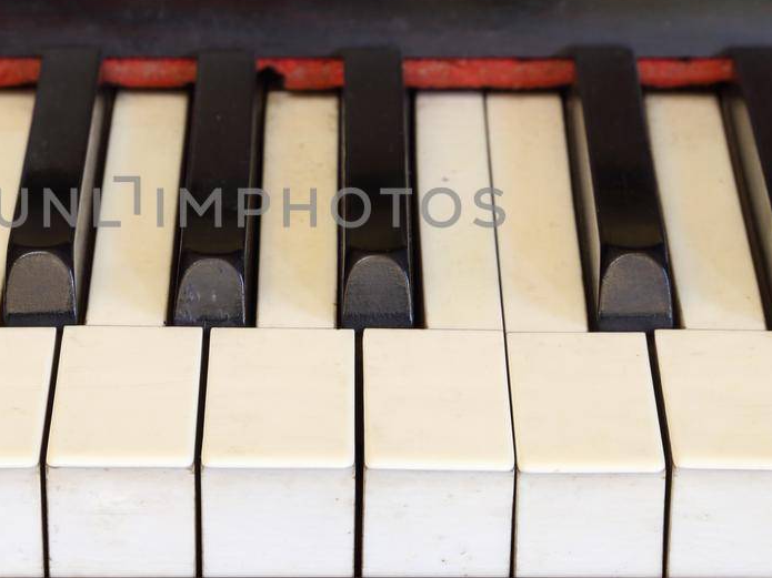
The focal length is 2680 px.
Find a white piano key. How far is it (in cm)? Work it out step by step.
Position in the image: (740, 454)
Edges: (724, 332), (760, 577)
Apparent size = √((760 − 724)² + (577 − 332)²) = 248 px
Physical size ≈ 3.9 cm
Depth = focal length × physical size / apparent size = 2680 × 3.9 / 248 = 42.1 cm
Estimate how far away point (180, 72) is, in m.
0.498
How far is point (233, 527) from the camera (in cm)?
42.3
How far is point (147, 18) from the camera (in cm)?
49.4
